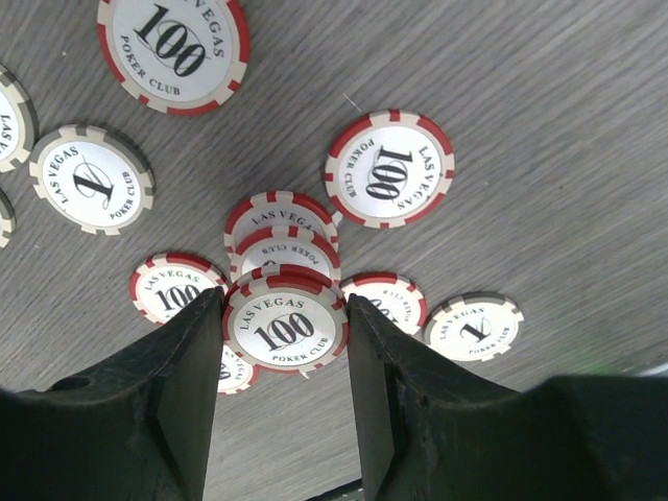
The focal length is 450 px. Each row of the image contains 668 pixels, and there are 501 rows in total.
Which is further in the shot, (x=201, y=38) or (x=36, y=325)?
(x=36, y=325)

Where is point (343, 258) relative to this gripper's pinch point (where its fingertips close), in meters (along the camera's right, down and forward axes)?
(0.020, -0.014, 0.018)

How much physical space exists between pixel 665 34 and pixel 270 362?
0.14 metres

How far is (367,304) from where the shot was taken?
13.0cm

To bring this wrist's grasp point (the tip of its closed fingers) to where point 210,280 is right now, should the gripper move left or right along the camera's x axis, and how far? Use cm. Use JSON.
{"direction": "left", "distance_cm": 3.0}

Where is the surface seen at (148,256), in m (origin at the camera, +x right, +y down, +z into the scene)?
(-0.069, 0.002, 0.163)

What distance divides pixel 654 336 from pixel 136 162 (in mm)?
216

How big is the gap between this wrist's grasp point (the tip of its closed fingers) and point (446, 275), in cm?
6.4

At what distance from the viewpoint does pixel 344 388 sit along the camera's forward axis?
8.49 inches

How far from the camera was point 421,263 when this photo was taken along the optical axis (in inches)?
6.70

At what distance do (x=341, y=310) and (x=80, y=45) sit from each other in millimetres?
103

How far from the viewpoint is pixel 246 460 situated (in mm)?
255

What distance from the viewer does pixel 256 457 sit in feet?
0.83

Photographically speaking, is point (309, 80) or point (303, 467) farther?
point (303, 467)

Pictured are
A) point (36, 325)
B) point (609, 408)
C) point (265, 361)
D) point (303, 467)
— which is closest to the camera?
point (609, 408)

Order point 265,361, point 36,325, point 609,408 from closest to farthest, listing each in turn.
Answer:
1. point 609,408
2. point 265,361
3. point 36,325

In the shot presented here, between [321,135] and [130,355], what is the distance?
3.31 inches

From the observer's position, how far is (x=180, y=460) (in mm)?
88

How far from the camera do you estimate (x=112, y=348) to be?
194 millimetres

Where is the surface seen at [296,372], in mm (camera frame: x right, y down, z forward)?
(-12, 38, 141)

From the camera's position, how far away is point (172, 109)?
12.7 cm

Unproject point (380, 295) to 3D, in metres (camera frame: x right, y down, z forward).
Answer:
(0.017, 0.017, 0.175)

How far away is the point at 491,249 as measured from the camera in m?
0.17

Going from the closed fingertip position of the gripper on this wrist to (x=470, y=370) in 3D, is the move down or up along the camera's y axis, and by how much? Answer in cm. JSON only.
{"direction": "down", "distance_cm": 3.7}

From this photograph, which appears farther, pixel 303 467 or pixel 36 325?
pixel 303 467

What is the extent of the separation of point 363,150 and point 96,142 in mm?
81

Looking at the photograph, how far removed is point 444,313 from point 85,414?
0.15m
